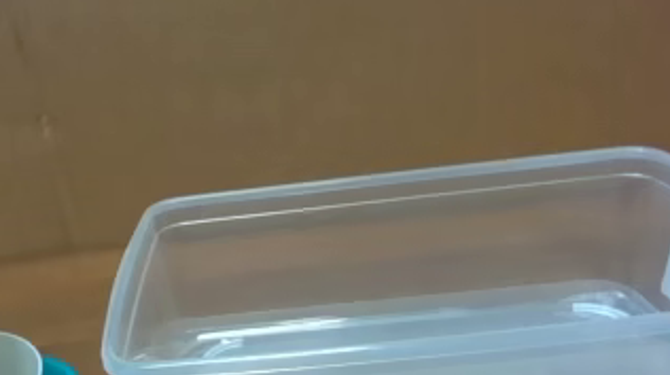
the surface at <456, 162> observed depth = 0.647 meters.
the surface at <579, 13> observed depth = 0.612 meters.
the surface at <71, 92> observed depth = 0.572 meters.
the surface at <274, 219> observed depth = 0.433 meters.
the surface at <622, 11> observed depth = 0.617 meters.
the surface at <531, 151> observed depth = 0.653 meters.
